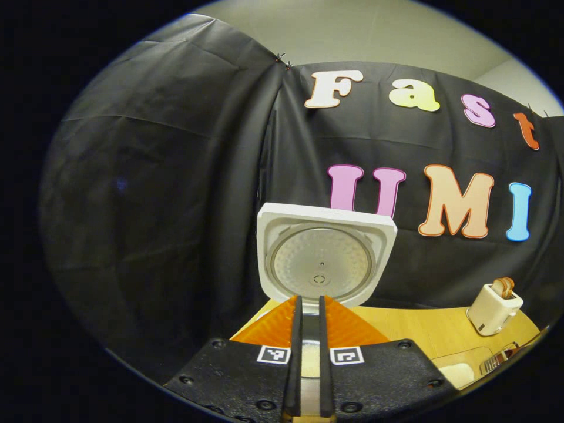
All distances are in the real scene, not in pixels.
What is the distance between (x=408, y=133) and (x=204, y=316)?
1141mm

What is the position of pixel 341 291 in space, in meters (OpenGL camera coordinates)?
(0.107, -0.173, -0.314)

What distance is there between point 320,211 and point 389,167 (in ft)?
1.589

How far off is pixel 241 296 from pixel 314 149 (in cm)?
78.1

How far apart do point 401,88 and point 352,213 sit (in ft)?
2.532

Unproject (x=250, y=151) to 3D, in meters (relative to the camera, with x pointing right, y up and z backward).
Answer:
(-0.131, 0.266, -0.705)

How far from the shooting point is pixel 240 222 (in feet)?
2.333

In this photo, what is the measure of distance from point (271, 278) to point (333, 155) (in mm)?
591

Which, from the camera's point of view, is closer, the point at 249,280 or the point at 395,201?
the point at 395,201

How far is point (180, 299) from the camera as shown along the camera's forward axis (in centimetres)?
51.3

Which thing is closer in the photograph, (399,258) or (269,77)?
(399,258)

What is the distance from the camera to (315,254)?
11.84 inches

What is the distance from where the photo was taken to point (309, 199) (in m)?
0.737

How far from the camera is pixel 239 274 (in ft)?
2.361

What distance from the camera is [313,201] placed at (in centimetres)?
73.4

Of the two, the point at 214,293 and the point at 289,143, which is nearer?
the point at 214,293

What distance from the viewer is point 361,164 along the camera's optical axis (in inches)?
25.37

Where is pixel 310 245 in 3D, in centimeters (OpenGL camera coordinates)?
(4.5, -6.4, -29.7)

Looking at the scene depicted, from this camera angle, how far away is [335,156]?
700mm

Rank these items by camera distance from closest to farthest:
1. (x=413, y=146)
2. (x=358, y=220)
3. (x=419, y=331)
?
(x=358, y=220) < (x=419, y=331) < (x=413, y=146)

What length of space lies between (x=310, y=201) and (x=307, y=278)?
459mm

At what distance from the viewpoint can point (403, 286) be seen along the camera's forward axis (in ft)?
1.847

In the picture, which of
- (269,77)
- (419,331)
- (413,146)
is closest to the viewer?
(419,331)
